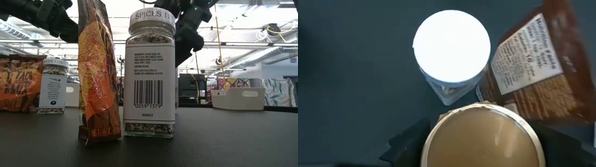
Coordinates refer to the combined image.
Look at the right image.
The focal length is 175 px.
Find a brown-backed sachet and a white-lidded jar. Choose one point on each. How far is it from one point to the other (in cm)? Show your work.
Brown-backed sachet: pixel (541, 70), depth ≈ 11.8 cm
White-lidded jar: pixel (450, 49), depth ≈ 10.3 cm
Gap in the image plane ≈ 6.2 cm
Depth gap = 11.8 − 10.3 = 1.5 cm
Distance = √(gap in the image plane² + depth gap²) = √(6.2² + 1.5²) = 6.4 cm
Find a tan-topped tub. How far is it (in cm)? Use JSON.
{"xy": [482, 151], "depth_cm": 8.2}
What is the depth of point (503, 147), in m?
0.082
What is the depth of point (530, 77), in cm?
12.8
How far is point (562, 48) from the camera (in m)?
0.104
